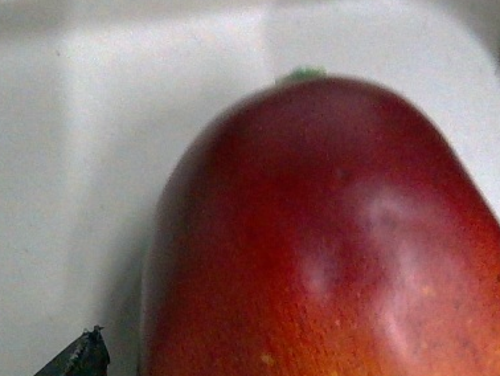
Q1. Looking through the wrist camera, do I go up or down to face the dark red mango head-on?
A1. Up

